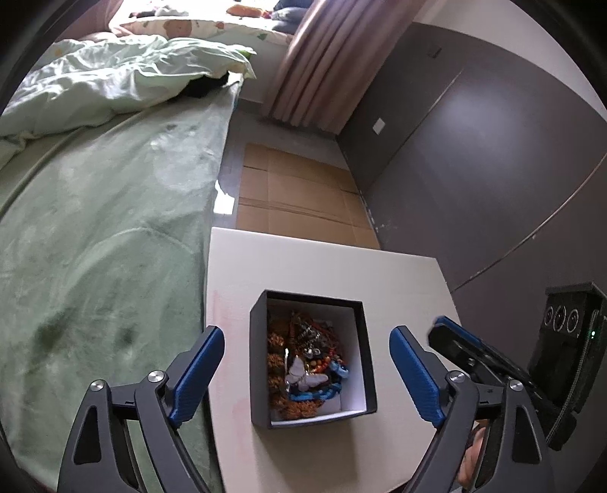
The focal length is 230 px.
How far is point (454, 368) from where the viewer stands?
1.004 ft

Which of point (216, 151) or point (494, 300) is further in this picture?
point (494, 300)

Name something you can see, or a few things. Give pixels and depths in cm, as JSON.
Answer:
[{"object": "white table", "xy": [323, 269], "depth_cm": 30.8}, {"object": "black jewelry box", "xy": [261, 364], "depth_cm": 16.6}, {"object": "dark grey wall", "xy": [474, 151], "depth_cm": 62.6}]

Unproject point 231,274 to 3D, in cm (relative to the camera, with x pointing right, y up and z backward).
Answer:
(-8.2, -1.3, -24.9)

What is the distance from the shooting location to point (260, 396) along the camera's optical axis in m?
0.16

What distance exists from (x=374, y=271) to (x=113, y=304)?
34.6cm

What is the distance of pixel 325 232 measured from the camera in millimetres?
1012

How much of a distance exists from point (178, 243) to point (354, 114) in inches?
63.73

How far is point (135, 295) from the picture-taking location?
0.616 feet

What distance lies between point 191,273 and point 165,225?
0.232ft

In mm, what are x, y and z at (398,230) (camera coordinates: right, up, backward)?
(429, 152, -1009)

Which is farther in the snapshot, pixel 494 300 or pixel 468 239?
pixel 468 239

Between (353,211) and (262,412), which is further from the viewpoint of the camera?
(353,211)

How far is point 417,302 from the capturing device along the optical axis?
354 millimetres

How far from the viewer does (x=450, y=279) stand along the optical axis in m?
0.73

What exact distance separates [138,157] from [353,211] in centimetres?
104.5

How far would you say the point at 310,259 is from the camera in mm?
309

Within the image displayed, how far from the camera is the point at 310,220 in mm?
1012
